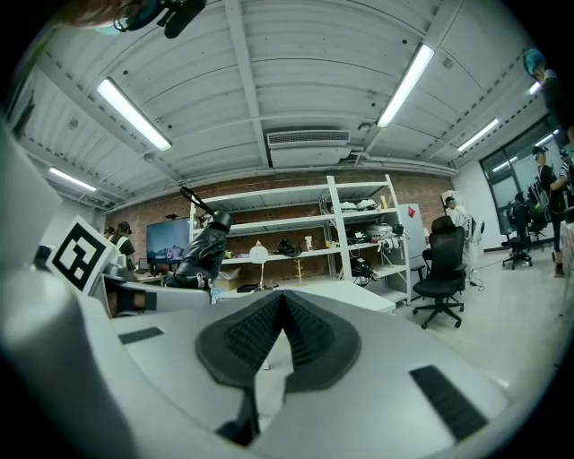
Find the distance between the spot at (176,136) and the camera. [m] 1.43 meters, roughly.
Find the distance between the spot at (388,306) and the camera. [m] 0.46 meters, roughly.
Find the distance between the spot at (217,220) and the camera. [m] 0.22 meters, roughly.
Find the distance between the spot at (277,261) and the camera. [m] 2.13 meters, roughly.
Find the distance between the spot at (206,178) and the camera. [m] 2.27 meters, roughly.
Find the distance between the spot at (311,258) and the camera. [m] 2.14 meters, roughly.
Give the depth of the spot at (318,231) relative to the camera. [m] Estimated at 2.20 meters.
